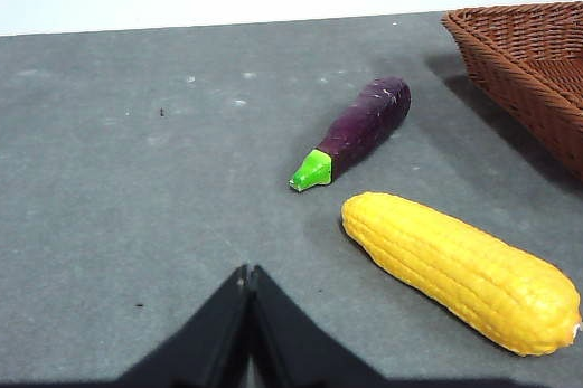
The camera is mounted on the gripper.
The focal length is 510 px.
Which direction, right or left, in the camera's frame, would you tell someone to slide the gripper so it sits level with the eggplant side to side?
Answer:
right
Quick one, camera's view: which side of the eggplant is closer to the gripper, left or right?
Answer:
left
